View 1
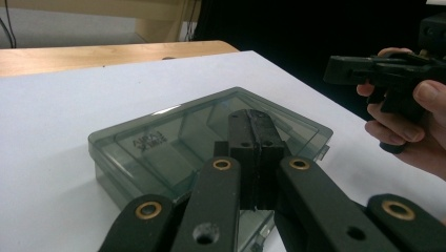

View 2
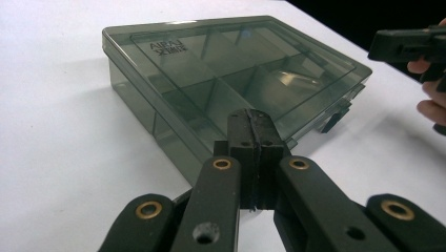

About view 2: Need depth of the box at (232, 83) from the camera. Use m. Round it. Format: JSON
{"answer_m": 0.17}
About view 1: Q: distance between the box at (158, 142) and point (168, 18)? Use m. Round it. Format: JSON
{"answer_m": 1.73}
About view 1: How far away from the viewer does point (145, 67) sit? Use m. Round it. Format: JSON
{"answer_m": 0.36}
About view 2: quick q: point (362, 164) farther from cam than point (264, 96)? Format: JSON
{"answer": true}
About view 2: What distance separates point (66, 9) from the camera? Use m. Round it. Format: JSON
{"answer_m": 0.24}
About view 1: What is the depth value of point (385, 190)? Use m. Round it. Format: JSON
{"answer_m": 0.32}
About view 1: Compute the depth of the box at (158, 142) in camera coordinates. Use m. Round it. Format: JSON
{"answer_m": 0.19}
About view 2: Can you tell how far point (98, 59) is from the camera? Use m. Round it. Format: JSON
{"answer_m": 0.20}
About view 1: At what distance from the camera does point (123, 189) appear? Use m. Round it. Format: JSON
{"answer_m": 0.15}
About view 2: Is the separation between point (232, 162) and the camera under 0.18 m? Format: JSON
{"answer": true}
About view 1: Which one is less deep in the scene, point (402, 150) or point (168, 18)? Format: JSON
{"answer": "point (402, 150)"}
